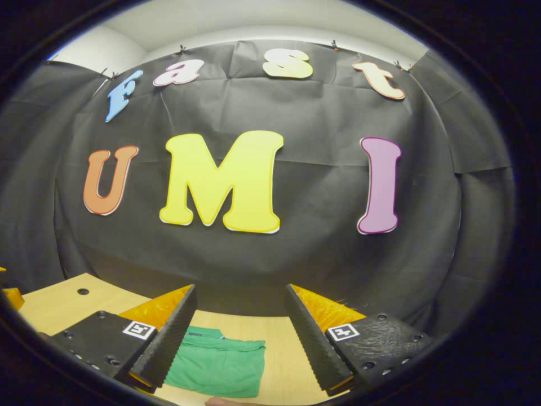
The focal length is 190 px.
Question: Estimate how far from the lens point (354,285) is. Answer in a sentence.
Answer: It's about 465mm away.

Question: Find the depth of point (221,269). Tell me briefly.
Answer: About 445mm from the camera.

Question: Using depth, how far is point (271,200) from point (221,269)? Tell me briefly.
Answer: Roughly 253mm in a straight line.

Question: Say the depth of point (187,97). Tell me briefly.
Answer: Around 494mm.

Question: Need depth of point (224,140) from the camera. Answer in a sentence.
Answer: That's 480mm.

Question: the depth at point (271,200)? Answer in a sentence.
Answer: It's about 459mm away.

